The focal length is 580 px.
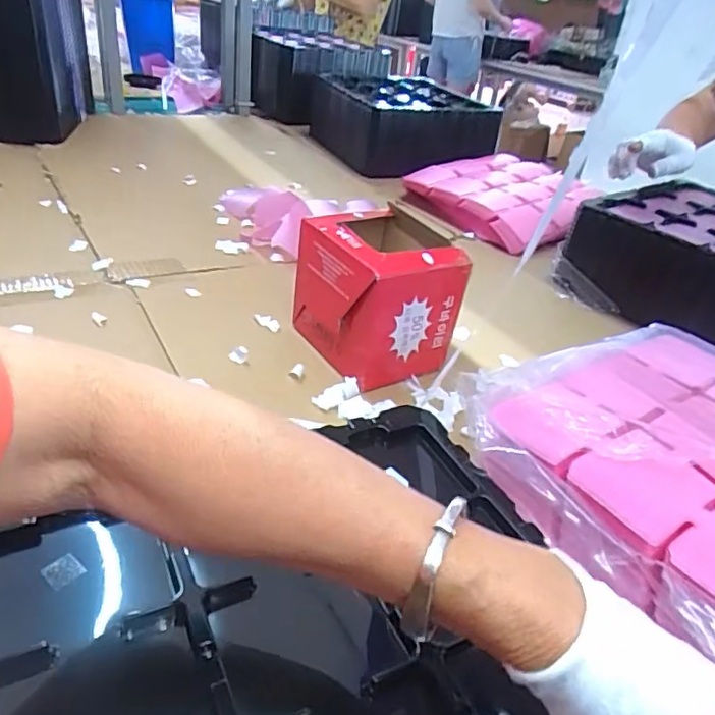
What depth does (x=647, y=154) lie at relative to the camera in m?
0.86

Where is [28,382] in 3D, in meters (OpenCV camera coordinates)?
(-0.121, 0.009, 0.213)

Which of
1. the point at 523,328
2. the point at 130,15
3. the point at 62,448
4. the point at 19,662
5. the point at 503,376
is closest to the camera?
the point at 62,448

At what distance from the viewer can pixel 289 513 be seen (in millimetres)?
231

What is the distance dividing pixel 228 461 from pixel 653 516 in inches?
11.97

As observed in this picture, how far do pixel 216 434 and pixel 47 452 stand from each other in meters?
0.06

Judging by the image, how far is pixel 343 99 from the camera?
1.32 m

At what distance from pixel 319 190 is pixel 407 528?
1.10m

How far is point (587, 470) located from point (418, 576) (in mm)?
238

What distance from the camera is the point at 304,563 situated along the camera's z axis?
0.24 meters

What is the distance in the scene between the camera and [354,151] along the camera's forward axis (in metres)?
1.47

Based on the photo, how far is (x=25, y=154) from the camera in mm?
1090

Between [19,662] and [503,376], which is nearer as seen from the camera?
[19,662]

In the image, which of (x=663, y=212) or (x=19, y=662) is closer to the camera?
(x=19, y=662)

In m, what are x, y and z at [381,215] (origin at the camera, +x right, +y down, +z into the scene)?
(0.028, -0.165, 0.677)

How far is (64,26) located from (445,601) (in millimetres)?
1484

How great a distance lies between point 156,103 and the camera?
1.65m

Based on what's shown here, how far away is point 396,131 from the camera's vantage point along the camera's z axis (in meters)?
1.33

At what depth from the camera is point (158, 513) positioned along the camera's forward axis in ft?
0.79

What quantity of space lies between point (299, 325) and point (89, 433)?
19.38 inches

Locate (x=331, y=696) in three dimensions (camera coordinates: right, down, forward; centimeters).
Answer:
(-1.7, 22.0, 37.8)

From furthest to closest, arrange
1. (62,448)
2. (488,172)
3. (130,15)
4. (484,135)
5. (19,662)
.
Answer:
(130,15) → (484,135) → (488,172) → (19,662) → (62,448)
